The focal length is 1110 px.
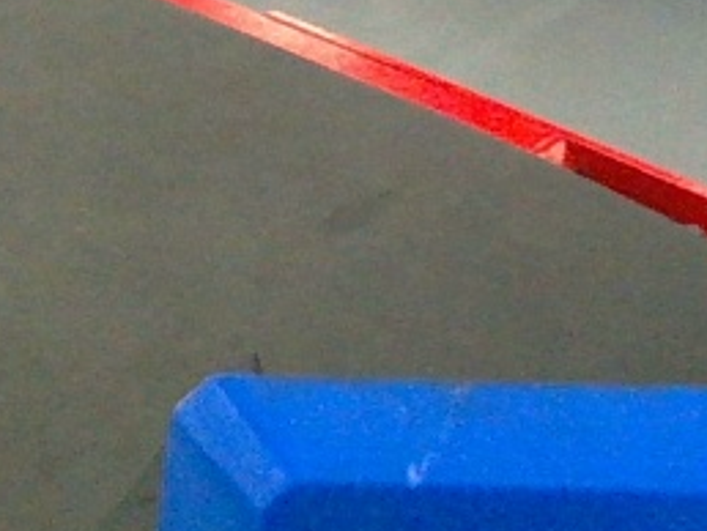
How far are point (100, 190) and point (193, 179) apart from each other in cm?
4.3

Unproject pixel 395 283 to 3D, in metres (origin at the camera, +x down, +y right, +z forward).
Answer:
(0.007, 0.018, 0.466)

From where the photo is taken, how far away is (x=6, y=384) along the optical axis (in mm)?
414

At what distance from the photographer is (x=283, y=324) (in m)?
0.444

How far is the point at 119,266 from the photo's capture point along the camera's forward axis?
0.475 metres

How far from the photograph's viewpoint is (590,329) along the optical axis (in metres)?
0.442

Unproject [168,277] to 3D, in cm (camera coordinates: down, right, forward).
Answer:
(0.4, -7.6, 47.0)

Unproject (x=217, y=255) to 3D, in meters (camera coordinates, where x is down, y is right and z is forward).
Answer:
(-0.005, -0.057, 0.481)

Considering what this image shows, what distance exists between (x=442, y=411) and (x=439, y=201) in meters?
0.449

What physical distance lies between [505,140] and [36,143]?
0.235m

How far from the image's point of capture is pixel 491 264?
477 mm

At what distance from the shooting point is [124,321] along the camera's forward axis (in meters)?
0.445

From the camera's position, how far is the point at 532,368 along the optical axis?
424 millimetres

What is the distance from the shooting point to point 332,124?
1.883 ft

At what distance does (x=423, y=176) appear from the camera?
53.3cm
